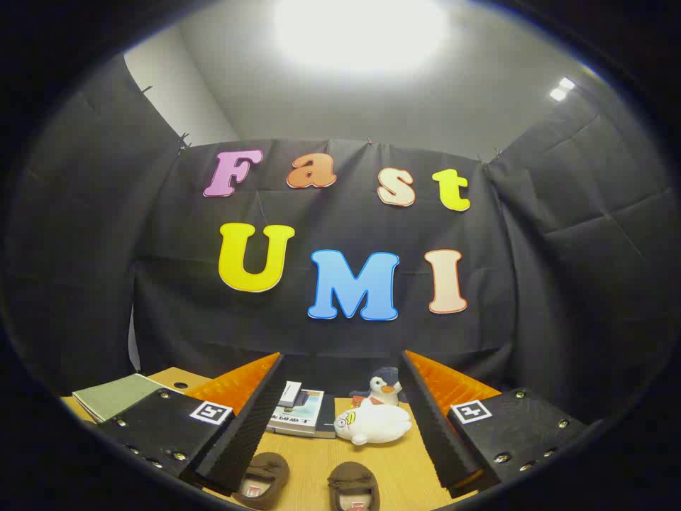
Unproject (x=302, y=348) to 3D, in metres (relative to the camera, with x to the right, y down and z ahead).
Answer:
(-0.150, 0.414, 0.829)

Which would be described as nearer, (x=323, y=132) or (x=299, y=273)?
(x=299, y=273)

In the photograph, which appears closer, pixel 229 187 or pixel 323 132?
pixel 229 187

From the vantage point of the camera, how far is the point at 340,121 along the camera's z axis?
1.950m

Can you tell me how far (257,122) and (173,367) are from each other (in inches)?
99.73

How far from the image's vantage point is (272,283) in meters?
0.896

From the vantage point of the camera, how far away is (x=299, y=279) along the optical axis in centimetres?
90.7

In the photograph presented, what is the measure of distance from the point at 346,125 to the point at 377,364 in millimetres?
2307

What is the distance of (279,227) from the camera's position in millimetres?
961

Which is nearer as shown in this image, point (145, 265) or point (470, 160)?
point (145, 265)

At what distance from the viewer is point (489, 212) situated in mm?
951

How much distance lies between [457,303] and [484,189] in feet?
2.273

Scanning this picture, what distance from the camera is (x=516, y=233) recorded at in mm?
859

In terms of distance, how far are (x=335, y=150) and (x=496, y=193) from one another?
35.09 inches

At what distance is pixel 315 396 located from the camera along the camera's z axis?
22.96 inches

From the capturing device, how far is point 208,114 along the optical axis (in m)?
1.495

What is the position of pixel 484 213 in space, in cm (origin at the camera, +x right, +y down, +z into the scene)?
(69.2, -23.7, 95.3)
